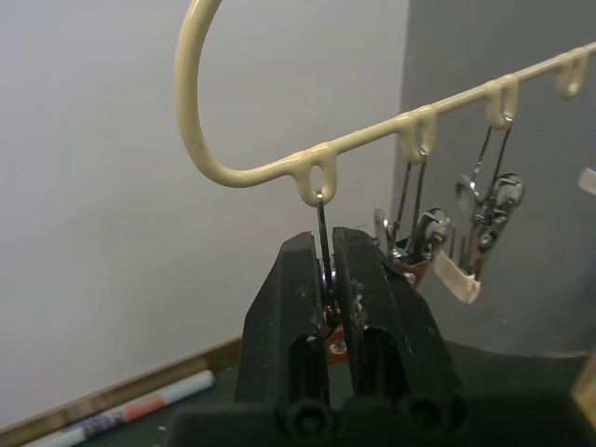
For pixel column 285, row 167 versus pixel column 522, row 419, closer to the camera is pixel column 522, row 419.
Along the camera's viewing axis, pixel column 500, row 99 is 176mm out.
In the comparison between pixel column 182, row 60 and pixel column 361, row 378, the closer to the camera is pixel column 361, row 378.
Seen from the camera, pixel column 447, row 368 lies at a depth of 61mm.
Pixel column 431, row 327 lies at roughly 67mm from the camera.
